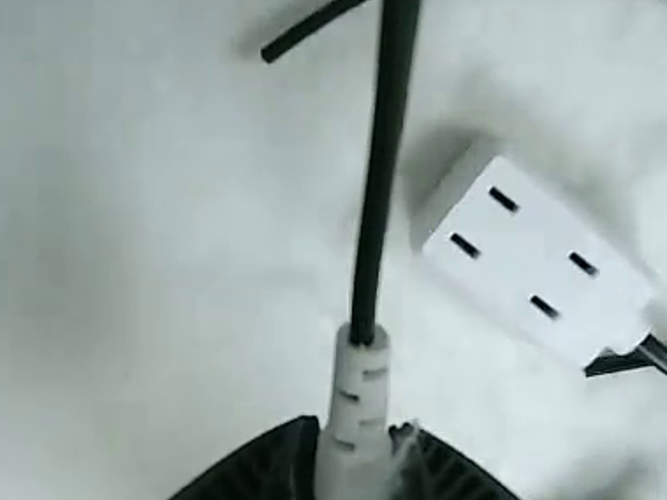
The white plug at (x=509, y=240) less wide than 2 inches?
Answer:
yep
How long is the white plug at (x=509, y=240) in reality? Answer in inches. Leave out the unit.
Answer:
2.2
